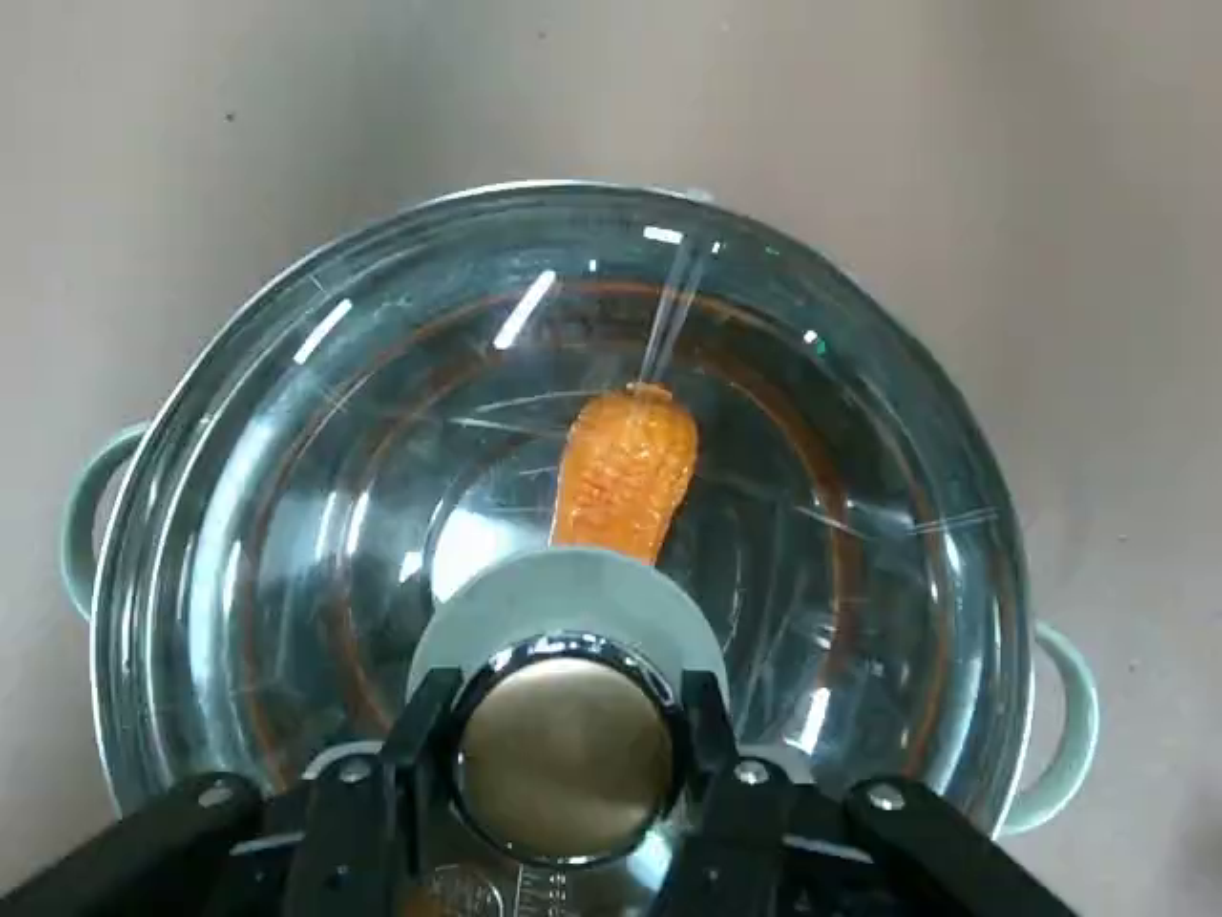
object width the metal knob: 3.5 cm
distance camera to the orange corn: 23.6 cm
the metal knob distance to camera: 12.5 cm
